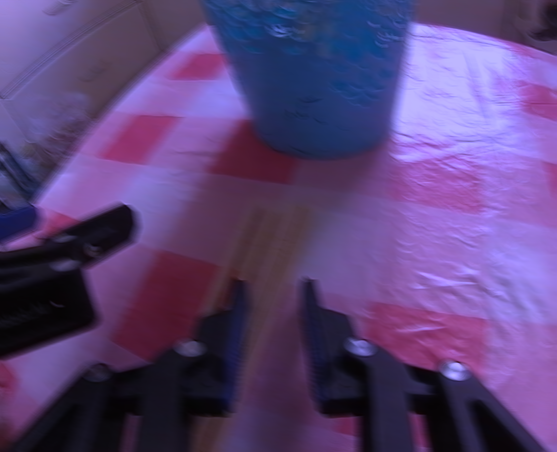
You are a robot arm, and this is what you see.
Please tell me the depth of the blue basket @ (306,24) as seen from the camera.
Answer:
Depth: 0.105 meters.
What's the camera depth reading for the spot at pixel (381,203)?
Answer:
0.151 meters.
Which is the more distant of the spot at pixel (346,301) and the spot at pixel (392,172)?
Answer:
The spot at pixel (392,172), by depth.
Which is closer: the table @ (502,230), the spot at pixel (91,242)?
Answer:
It looks like the spot at pixel (91,242) is nearer.
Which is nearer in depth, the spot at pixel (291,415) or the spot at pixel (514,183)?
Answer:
That's the spot at pixel (291,415).
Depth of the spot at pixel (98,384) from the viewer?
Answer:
0.061 meters.
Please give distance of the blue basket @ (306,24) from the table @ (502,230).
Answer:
Estimated: 0.135 meters.
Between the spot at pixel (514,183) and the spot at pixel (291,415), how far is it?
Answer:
It comes to 0.169 meters.
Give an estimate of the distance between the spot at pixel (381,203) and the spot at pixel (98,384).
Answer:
My estimate is 0.143 meters.
